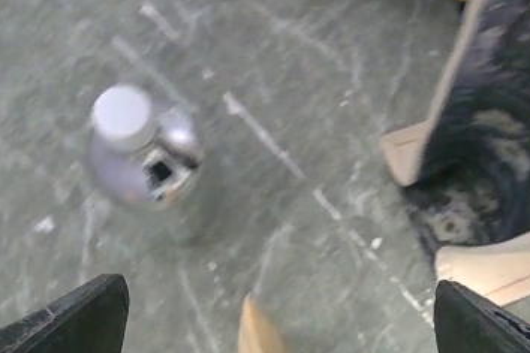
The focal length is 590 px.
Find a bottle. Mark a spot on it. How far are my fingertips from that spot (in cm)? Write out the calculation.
Where the fingertips would meet: at (289, 291), depth ≈ 14.9 cm
Bottle: at (147, 154), depth ≈ 33.7 cm
Ahead = object depth - fingertip depth = 33.7 - 14.9 = 18.8 cm
Right of the fingertips ≈ -8.0 cm
Down from the fingertips ≈ -5.5 cm
Distance = √(ahead² + right² + down²) = √(18.8² + (-8.0)² + (-5.5)²) = 21.2 cm
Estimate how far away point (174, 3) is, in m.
0.516
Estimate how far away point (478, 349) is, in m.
0.115
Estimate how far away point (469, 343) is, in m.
0.120
